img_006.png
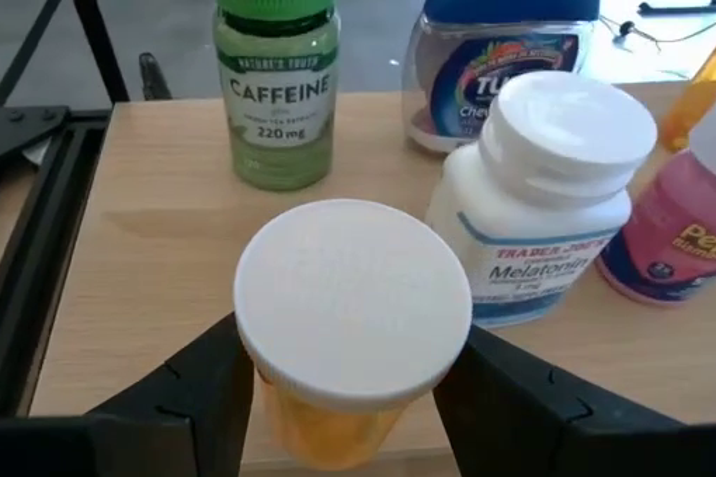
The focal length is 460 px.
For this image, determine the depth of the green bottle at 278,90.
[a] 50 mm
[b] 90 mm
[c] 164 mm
[c]
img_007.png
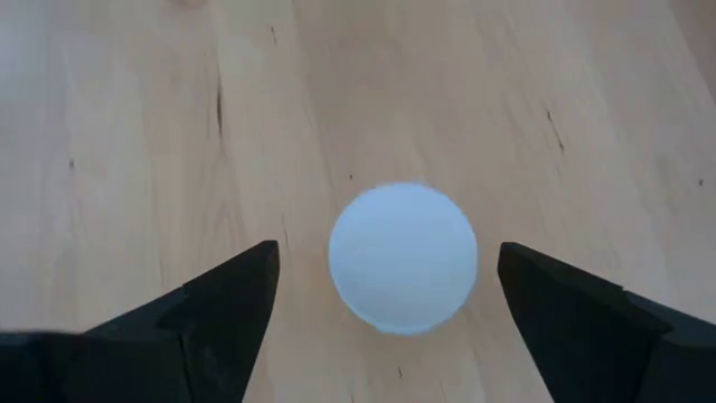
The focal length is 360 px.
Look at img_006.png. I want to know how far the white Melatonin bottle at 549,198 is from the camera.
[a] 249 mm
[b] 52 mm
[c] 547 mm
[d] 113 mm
[d]
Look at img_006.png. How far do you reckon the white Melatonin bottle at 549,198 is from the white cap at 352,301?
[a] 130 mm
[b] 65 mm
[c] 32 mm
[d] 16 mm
[b]
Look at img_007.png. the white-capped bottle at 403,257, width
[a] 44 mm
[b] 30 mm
[a]
